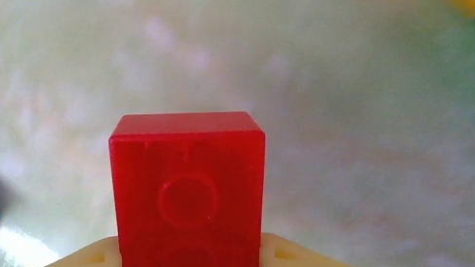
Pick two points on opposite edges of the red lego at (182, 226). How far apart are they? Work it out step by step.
True size ~ 2.9 cm
Opposite edges: (118, 226), (260, 226)
Size in the image = 260 - 118 = 142 px
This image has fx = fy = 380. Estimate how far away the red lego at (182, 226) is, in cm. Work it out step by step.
Depth = focal length * true size / size in the image = 380 * 2.9 / 142 = 7.8 cm
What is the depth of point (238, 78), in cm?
17.6
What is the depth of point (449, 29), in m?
0.18
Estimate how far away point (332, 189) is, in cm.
17.8
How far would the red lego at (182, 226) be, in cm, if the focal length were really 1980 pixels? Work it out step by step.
Depth = focal length * true size / size in the image = 1980 * 2.9 / 142 = 40.4 cm
